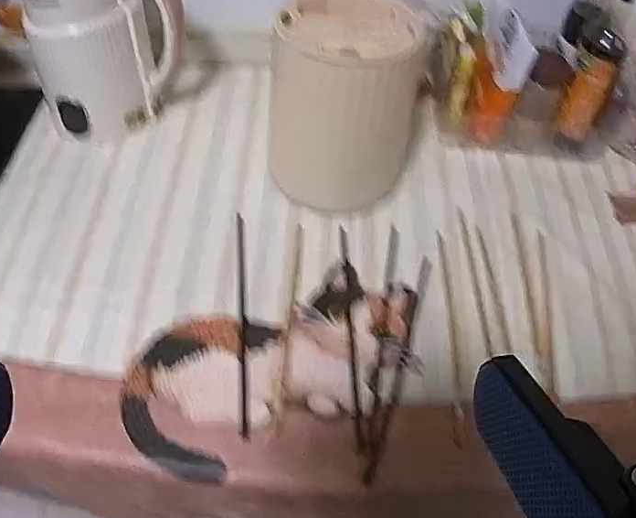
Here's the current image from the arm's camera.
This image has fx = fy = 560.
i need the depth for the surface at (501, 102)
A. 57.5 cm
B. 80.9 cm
A
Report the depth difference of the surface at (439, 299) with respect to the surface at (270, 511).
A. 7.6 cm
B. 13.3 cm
A
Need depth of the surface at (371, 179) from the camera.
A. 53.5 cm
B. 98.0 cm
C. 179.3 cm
A
